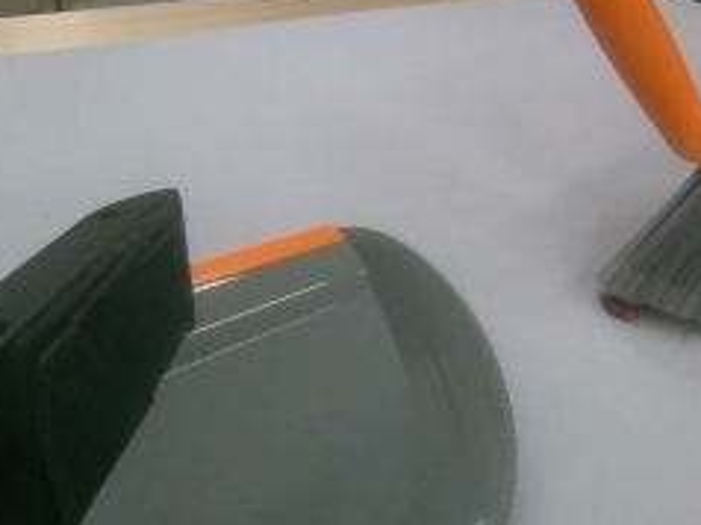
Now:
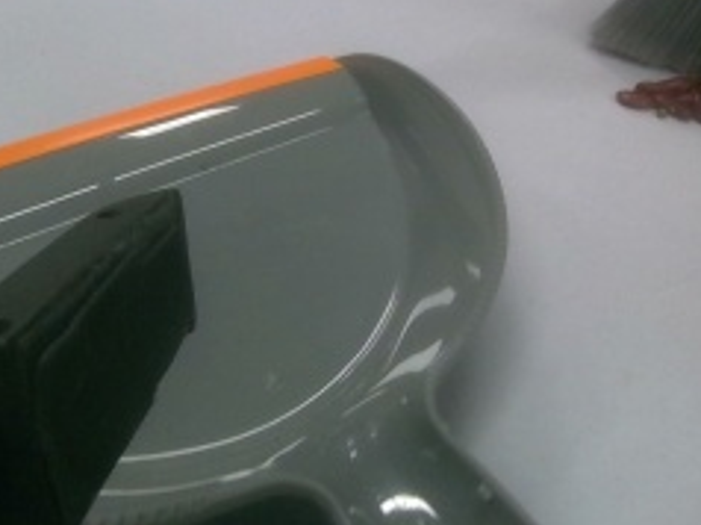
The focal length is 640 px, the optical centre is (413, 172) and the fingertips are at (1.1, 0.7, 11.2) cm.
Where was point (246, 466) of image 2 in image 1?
out of view
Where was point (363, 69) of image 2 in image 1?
[366, 242]
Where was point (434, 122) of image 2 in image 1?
[438, 307]
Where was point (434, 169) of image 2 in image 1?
[439, 357]
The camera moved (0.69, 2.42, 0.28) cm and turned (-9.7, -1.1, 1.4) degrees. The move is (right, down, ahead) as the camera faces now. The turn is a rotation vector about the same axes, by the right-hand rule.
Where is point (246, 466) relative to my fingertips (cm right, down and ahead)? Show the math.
Match in image 1: out of view, so can't triangulate
Depth ≈ 14.3 cm
Right of the camera = (x − centre x) × depth / focal length = (246 − 413) × 14.3 / 640 = -3.7 cm
Down from the camera = (y − centre y) × depth / focal length = (466 − 172) × 14.3 / 640 = 6.6 cm
From the fingertips = (right, down, depth) − fingertips = (-3.7, 6.6, 14.3) − (1.1, 0.7, 11.2) = (-4.8, 5.9, 3.1) cm
Between the fingers? no
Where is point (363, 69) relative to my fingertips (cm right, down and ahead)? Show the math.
Match in image 1: (366, 242)
Lens distortion: small
Without the rotation = (366, 242) rotated by (9.7, 1.1, -1.4) degrees = (379, 134)
Disparity in y = 134 − 69 = 65 px
Pixels from centre = 134 − 172 = -38 px
Depth = (focal length × move down − pixels from centre × move ahead) / disparity = (640 × 2.42 − (-38) × 0.28) / 65 = (1548.8 − (-10.64)) / 65 = 1559.44 / 65 = 24.0 cm
Right of the camera = (x − centre x) × depth / focal length = (363 − 413) × 24.0 / 640 = -1.9 cm
Down from the camera = (y − centre y) × depth / focal length = (69 − 172) × 24.0 / 640 = -3.9 cm
From the fingertips = (right, down, depth) − fingertips = (-1.9, -3.9, 24.0) − (1.1, 0.7, 11.2) = (-3.0, -4.6, 12.8) cm
Between the fingers? no
